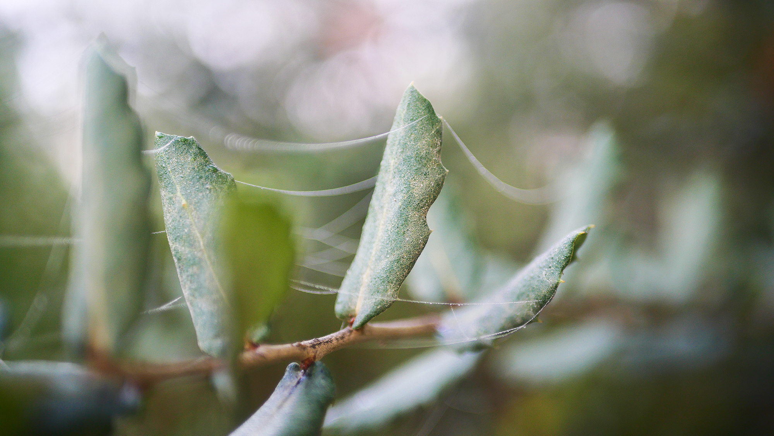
Next: overall length of the out-of-focus green leaf near (109, 211).
Answer:
4.3 cm
From this photo, how wide is the out-of-focus green leaf near (109, 211)?
Answer:
1.0 cm
What distance is the out-of-focus green leaf near (109, 211) from the camera at?
Answer:
6.9 cm
Next, the distance between the out-of-focus green leaf near (109, 211) and the brown branch near (268, 351).
Answer:
2.9 cm
Find the depth of the brown branch near (268, 351).
Answer:
6.5 cm
